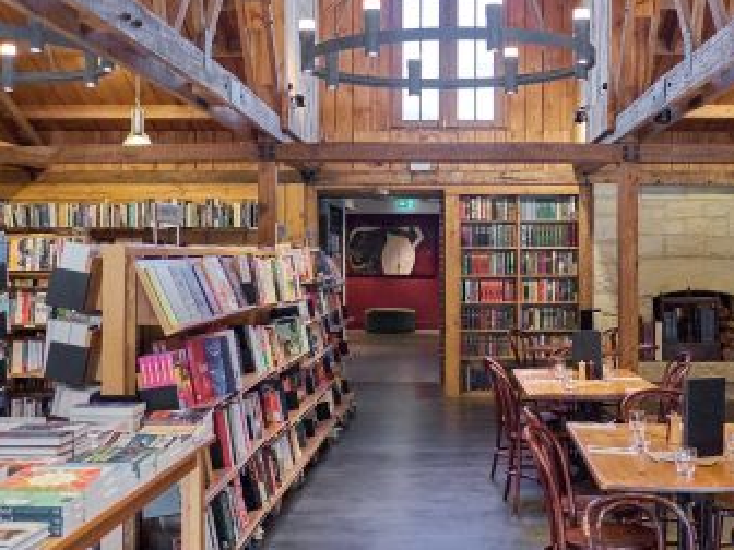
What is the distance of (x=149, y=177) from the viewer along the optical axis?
14.2 metres

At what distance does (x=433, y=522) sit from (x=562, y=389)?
1368mm

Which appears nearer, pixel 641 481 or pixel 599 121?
pixel 641 481

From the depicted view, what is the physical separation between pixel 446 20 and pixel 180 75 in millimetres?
6936

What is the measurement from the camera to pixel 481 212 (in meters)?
13.4

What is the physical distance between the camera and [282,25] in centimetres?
1099

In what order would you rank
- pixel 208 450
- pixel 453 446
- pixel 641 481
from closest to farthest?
pixel 641 481
pixel 208 450
pixel 453 446

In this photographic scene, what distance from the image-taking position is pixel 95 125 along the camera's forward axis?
14445 millimetres

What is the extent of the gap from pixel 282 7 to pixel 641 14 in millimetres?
3821

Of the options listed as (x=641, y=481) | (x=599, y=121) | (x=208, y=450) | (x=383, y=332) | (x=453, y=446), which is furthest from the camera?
(x=383, y=332)

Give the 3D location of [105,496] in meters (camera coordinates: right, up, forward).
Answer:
(-0.84, -0.72, 3.37)

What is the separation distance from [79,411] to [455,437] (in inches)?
238

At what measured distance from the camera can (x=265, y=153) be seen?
10530 millimetres

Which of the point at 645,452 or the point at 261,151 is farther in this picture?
the point at 261,151

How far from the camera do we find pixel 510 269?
1341cm

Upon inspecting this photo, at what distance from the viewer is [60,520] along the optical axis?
9.87 feet

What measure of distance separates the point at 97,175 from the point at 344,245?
21.5ft

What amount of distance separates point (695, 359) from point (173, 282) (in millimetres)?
9476

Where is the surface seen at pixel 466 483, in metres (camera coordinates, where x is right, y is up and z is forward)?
(0.79, -1.65, 8.01)

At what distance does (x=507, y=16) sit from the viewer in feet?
44.4

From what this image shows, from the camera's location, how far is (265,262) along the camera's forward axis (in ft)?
23.7

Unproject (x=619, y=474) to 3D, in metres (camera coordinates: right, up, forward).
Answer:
(1.12, -0.89, 4.44)

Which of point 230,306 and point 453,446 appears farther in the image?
point 453,446
